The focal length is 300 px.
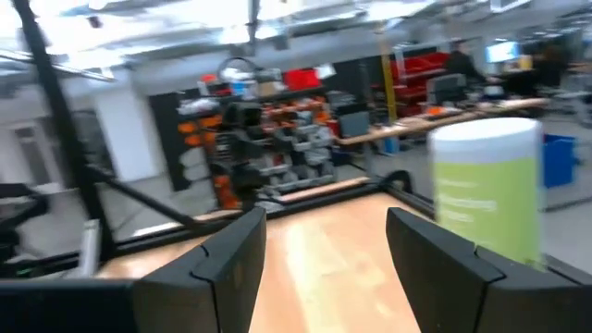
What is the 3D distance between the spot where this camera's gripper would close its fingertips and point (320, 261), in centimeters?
44.9

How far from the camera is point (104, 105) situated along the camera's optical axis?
5.10 metres

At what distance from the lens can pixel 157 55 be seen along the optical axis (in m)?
4.91

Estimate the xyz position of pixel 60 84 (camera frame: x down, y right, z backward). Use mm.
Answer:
(-184, -524, -652)

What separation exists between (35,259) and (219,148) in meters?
0.60

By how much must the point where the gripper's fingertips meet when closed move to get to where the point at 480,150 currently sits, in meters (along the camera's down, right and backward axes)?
(-0.036, 0.175, -0.191)

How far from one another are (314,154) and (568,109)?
2.63 m

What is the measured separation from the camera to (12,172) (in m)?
4.69

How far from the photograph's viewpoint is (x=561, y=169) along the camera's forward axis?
97.61 inches

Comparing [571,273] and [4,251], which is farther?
[4,251]

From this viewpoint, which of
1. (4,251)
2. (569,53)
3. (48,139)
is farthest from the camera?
(48,139)

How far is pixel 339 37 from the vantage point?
5100 millimetres

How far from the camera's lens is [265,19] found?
4876 mm

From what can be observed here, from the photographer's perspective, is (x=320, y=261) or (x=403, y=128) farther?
(x=403, y=128)

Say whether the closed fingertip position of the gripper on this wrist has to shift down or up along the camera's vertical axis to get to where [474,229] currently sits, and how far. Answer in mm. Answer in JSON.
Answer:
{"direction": "down", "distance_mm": 50}

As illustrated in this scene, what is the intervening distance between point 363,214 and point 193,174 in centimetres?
239.3

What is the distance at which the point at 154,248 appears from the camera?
2.441 ft

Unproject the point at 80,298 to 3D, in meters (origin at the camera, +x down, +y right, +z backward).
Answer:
(0.015, -0.025, -0.035)

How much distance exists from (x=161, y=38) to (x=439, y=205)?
5502 millimetres

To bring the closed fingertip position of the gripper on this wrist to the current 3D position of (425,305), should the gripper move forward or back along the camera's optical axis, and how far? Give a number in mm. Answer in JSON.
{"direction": "back", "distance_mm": 29}

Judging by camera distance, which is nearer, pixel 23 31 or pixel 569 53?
pixel 23 31

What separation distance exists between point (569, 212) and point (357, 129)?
158.6 centimetres

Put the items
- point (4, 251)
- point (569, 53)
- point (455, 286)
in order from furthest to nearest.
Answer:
1. point (569, 53)
2. point (4, 251)
3. point (455, 286)

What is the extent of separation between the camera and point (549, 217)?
6.748 feet

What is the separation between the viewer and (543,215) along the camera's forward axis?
2.10 m

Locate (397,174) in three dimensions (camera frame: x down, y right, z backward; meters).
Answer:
(0.018, 0.272, -0.813)

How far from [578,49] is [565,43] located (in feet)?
0.58
